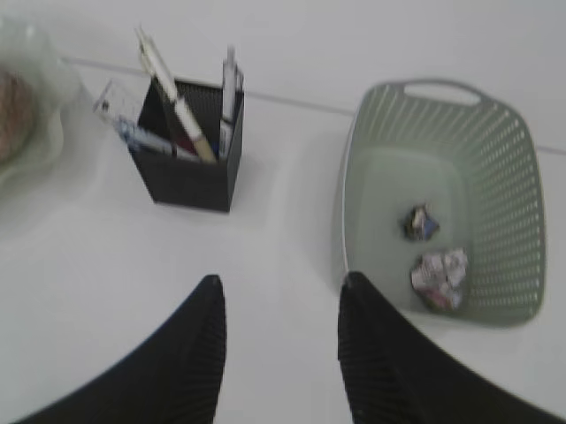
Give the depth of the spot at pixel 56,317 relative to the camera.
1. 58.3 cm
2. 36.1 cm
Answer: 2
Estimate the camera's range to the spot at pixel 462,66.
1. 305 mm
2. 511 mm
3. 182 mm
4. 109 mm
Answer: 2
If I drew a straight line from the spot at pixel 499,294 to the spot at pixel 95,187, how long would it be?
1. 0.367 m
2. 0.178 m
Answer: 1
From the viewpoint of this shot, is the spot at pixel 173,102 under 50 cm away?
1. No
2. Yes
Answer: 2
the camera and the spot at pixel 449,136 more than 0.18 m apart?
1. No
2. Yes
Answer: 2
